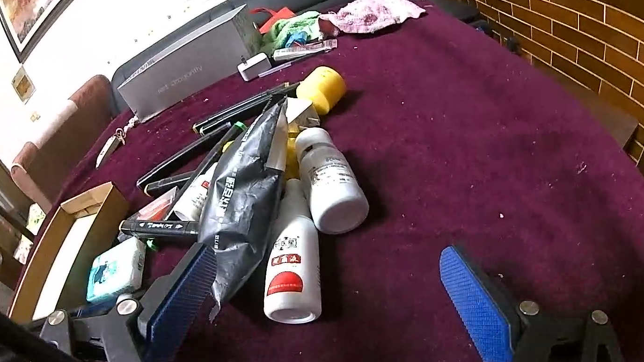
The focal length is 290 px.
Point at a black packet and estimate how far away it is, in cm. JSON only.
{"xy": [242, 198], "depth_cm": 15.1}
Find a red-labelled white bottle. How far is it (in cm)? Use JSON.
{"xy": [291, 268], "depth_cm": 13.7}
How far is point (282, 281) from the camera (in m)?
0.133
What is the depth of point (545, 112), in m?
0.177
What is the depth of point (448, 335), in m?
0.110
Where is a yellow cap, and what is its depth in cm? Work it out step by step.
Position in the image: (324, 88)
Opposite edges: (307, 75), (337, 103)
Apparent size = sqrt((337 - 307)^2 + (103 - 75)^2) = 41 px
Physical size ≈ 4.0 cm
Depth = focal length * physical size / apparent size = 290 * 4.0 / 41 = 28.3 cm
